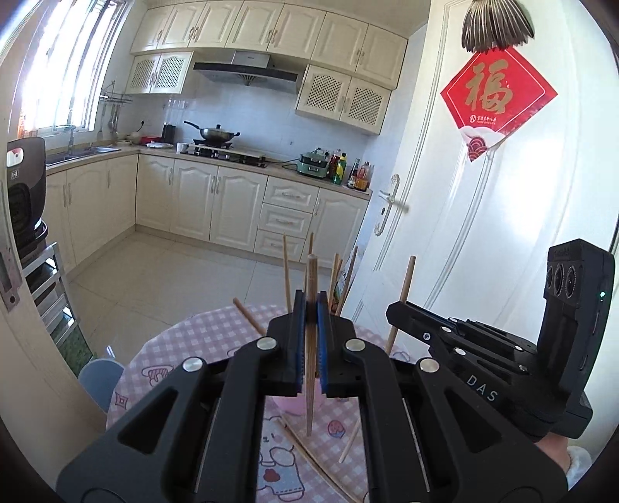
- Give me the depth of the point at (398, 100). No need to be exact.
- I'd say 1604 mm.
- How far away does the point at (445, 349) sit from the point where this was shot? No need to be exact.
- Close to 109 mm.
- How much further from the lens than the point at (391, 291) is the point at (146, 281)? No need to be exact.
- 544 mm behind.
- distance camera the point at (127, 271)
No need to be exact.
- The point at (127, 271) sits about 1331 mm away.
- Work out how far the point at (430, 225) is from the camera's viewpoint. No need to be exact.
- Close to 649 mm.
